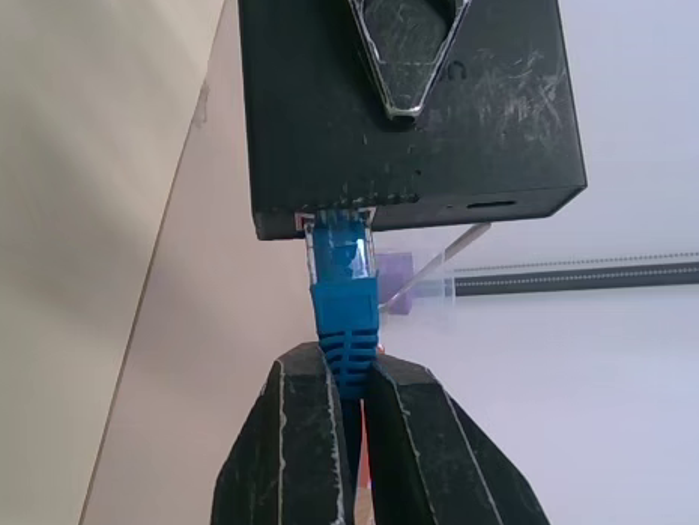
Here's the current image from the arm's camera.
Operator: How far does point (463, 196) lie from the point of view of this shot? Tell me briefly.
Robot: Close to 103 mm.
Operator: Say the depth of point (304, 471). Answer in a sentence.
Robot: It's about 61 mm away.
Operator: How far does the camera sit from point (478, 30)? Tell me briefly.
Robot: Approximately 104 mm.
